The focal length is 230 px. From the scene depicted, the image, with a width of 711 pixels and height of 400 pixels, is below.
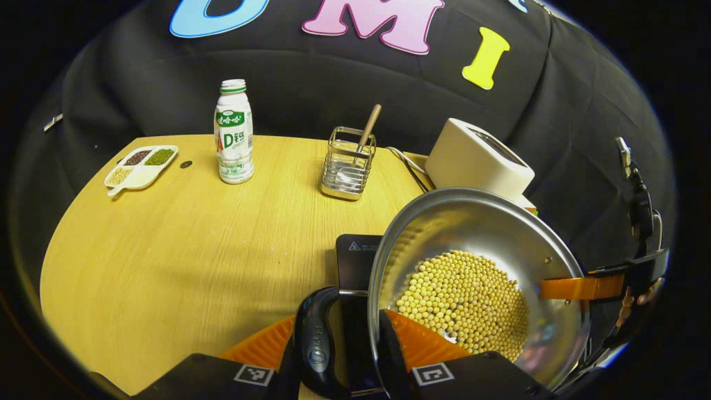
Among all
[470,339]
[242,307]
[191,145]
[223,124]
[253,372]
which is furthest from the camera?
[191,145]

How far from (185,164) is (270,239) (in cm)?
29.6

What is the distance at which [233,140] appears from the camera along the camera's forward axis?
29.7cm

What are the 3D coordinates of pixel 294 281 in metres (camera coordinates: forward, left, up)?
(0.240, 0.072, -0.110)

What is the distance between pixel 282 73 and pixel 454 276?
617 millimetres

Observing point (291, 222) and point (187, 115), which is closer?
point (291, 222)

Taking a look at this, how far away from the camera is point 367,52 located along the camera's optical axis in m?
0.473

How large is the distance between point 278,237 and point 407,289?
0.184 metres

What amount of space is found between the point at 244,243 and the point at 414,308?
0.745ft

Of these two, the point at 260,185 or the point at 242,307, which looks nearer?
the point at 242,307

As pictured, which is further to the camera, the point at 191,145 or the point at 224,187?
the point at 191,145

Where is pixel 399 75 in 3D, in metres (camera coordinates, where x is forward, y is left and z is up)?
(0.532, -0.132, 0.404)

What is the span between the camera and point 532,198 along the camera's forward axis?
27.03 inches

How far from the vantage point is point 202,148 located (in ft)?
1.383

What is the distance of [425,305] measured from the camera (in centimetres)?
18.9

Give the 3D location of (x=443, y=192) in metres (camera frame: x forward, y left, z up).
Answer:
(0.215, -0.090, 0.009)

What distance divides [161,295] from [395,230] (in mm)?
279

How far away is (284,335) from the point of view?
0.320ft

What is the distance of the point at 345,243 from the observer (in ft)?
0.760

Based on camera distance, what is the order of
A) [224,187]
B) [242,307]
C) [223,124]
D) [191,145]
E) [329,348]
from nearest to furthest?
[329,348], [242,307], [223,124], [224,187], [191,145]

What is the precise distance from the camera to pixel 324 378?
0.073 m

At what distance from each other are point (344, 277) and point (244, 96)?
0.314m

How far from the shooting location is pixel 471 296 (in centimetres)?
20.6
